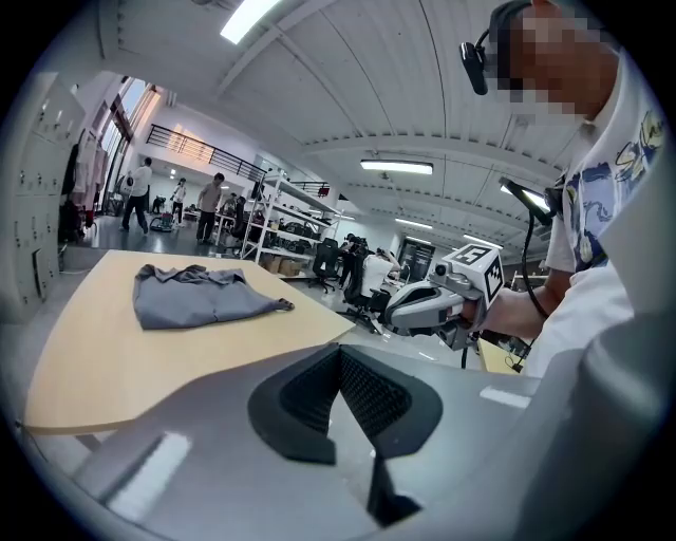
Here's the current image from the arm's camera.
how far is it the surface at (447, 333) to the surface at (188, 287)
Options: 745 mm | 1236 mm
745 mm

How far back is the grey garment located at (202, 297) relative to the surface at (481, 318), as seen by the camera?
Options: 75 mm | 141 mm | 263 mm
263 mm

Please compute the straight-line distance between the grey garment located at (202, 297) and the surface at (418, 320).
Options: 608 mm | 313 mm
608 mm

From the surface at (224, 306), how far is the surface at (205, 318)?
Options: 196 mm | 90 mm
90 mm

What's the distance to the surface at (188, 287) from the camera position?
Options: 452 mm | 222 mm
452 mm

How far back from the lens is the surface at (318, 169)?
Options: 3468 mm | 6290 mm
3468 mm

